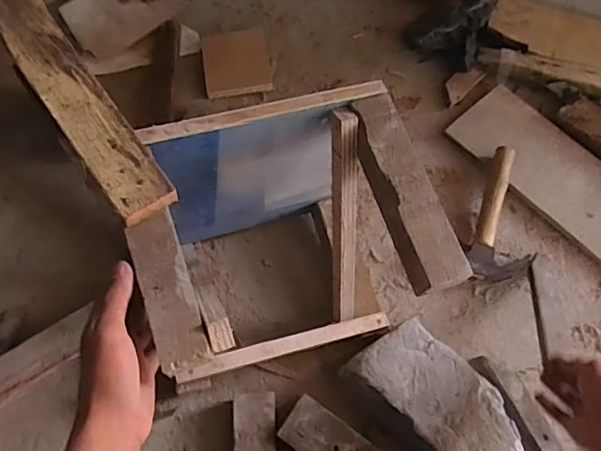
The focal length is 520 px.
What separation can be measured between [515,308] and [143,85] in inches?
27.14

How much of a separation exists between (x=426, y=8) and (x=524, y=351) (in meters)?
0.65

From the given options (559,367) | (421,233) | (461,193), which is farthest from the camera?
(461,193)

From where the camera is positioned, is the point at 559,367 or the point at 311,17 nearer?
the point at 559,367

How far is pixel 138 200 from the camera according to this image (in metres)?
0.42

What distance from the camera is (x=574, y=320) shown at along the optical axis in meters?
0.73

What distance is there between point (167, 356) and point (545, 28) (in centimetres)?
87.3

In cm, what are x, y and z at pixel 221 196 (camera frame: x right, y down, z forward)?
(-9.6, -3.6, 62.8)

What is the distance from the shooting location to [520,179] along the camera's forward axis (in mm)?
815

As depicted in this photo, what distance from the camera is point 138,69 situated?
91.8cm

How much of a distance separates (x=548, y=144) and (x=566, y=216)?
0.417 ft

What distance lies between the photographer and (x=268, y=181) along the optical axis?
63.7cm

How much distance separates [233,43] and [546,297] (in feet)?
2.17

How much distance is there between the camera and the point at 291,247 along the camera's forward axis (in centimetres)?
77.5

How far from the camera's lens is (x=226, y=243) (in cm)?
77.4

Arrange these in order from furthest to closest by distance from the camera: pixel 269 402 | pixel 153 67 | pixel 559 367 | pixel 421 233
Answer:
1. pixel 153 67
2. pixel 269 402
3. pixel 559 367
4. pixel 421 233

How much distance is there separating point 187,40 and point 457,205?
1.850 feet

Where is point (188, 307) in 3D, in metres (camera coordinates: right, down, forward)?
(-0.091, 0.066, 0.421)

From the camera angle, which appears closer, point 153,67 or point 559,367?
point 559,367

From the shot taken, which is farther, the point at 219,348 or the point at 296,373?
the point at 296,373

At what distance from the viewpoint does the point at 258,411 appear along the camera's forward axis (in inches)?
25.17

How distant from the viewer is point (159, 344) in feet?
1.34

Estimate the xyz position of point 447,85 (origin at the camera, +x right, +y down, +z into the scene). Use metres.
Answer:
(0.255, -0.241, 0.897)
